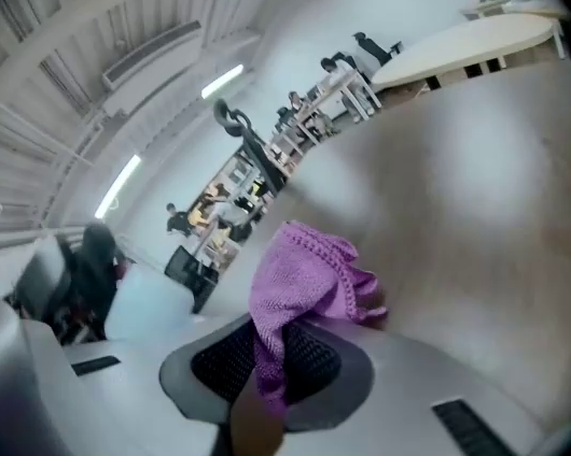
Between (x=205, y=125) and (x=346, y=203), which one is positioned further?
(x=205, y=125)

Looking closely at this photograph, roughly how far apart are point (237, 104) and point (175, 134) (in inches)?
69.37

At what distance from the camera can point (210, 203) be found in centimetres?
274.5

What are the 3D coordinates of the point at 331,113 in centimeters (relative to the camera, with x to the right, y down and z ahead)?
(108.7, -261.6, 327.4)

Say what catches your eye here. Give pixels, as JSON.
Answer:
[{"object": "cloth", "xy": [312, 275]}]

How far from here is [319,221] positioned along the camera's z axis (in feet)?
0.917

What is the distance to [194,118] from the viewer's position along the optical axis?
2.858 meters

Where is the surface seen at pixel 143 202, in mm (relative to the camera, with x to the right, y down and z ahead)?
(-3159, -598, 2870)

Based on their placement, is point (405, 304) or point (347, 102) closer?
point (405, 304)

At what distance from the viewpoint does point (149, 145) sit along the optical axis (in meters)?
2.569

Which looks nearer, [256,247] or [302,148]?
[256,247]

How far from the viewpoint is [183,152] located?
123.20 inches

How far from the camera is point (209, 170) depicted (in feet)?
11.300

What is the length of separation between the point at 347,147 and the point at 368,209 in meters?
0.235

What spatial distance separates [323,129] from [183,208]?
11.018ft

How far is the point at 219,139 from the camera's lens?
11.239 ft

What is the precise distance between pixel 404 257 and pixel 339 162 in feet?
0.902

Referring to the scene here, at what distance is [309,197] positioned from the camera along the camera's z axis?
36.1 cm
